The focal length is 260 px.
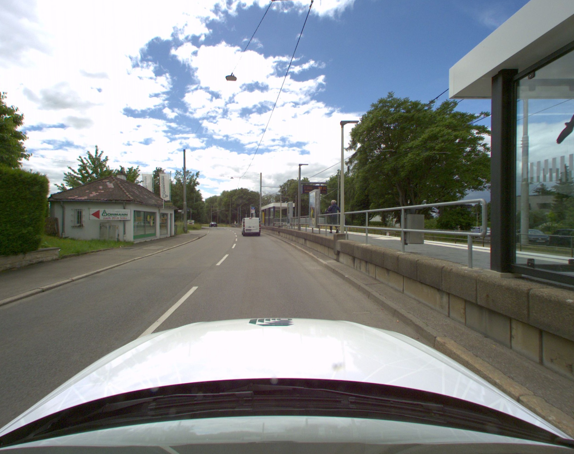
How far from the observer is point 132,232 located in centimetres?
1566

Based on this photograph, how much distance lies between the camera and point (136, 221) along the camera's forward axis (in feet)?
53.8

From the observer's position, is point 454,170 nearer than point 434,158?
No

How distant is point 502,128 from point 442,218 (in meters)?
27.0

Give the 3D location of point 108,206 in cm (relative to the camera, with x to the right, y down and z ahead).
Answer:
(-1091, -125, 1516)

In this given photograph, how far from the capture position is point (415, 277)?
455 cm

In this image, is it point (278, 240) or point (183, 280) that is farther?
point (278, 240)

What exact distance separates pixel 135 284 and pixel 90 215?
36.1 ft

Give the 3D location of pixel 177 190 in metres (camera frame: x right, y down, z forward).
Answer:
(-25.92, -8.63, 60.01)

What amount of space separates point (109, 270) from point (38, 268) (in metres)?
2.10

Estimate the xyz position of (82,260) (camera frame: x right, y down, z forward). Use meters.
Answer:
(-7.85, 1.27, 9.55)

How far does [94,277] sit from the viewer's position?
7.29 meters

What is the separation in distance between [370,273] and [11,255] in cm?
1027

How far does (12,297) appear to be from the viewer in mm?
5152

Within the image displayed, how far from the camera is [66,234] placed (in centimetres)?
1484

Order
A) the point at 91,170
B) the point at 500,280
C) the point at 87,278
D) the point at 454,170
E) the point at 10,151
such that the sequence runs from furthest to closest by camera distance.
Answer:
the point at 454,170 → the point at 91,170 → the point at 10,151 → the point at 87,278 → the point at 500,280

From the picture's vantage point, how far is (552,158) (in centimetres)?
278

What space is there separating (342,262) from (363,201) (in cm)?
3555

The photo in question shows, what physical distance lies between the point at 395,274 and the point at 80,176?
2585 centimetres

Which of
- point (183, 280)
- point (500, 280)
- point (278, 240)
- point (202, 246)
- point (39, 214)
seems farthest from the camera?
point (278, 240)

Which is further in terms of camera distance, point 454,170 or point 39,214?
point 454,170

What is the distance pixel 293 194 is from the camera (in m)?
70.3

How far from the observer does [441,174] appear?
988 inches
